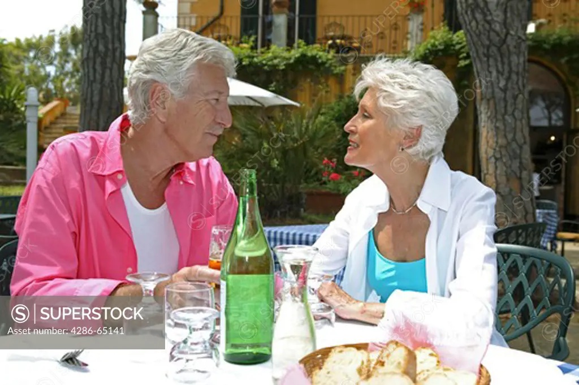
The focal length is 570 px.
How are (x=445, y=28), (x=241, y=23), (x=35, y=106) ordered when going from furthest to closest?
(x=241, y=23)
(x=445, y=28)
(x=35, y=106)

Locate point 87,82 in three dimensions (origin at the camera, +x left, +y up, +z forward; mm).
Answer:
(1462, 800, 4137)

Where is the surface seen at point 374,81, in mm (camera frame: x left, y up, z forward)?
(-299, 394, 2018)

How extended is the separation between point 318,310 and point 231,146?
7.98 meters

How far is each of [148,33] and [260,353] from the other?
490 inches

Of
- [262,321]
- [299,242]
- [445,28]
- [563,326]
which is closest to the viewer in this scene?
[262,321]

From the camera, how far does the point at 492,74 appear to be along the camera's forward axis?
4.48 m

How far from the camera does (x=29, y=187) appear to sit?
1.63m

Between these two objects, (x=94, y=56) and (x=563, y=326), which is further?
(x=94, y=56)

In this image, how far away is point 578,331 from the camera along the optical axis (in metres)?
4.24

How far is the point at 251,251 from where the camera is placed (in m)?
1.16

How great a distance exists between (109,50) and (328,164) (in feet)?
18.6

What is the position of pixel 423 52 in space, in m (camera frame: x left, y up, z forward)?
(-2.53, 2.63, 10.73)

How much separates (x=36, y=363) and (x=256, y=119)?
8466mm

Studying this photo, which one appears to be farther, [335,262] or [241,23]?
[241,23]

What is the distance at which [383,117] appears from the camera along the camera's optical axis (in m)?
2.00

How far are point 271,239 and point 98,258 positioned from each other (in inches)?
93.6

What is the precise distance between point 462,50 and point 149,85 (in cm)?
966

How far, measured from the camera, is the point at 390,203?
2.09 meters

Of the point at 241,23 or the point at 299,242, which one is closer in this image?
the point at 299,242

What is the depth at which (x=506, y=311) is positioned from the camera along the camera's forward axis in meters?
2.94

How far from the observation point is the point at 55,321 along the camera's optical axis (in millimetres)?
1350

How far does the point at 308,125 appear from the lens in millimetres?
9023
